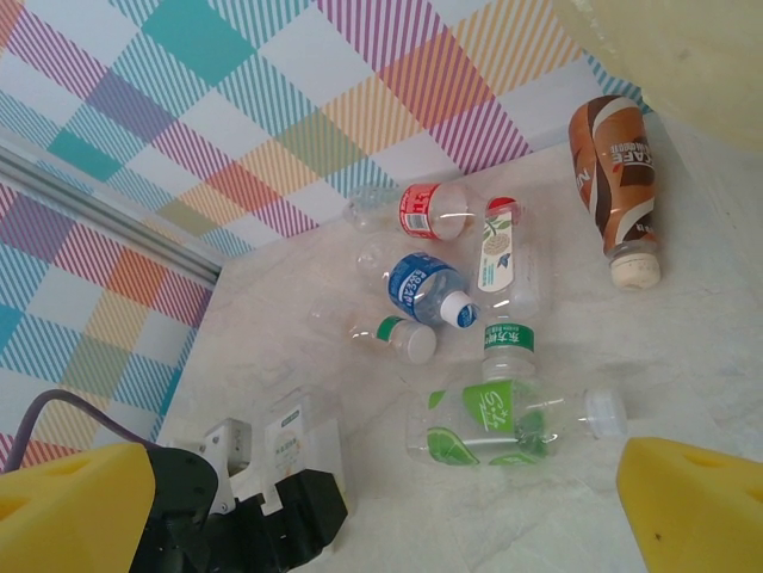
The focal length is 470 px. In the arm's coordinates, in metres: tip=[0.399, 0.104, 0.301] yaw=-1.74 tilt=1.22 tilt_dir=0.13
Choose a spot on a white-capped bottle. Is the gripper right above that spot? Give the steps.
White-capped bottle: pixel (422, 209)
Where the gripper would land: below the picture
Offset right in the picture ≈ -0.119 m
Offset up in the picture ≈ 0.338 m
Picture right, in the arm's axes = (cos(yaw), sin(yaw)) = (cos(-1.74), sin(-1.74)) = (-0.168, -0.986)
Picture up, in the arm's axes = (-sin(yaw), cos(yaw)) = (0.986, -0.168)
Move = offset right * picture right + offset up * picture up = -0.119 * (-0.168, -0.986) + 0.338 * (0.986, -0.168) = (0.353, 0.061) m
New position = tip + move = (0.399, 0.104) + (0.353, 0.061) = (0.752, 0.165) m
Length of the move = sqrt(0.353^2 + 0.061^2) = 0.358 m
Lined up (within 0.02 m)? 0.358 >= 0.02, so no
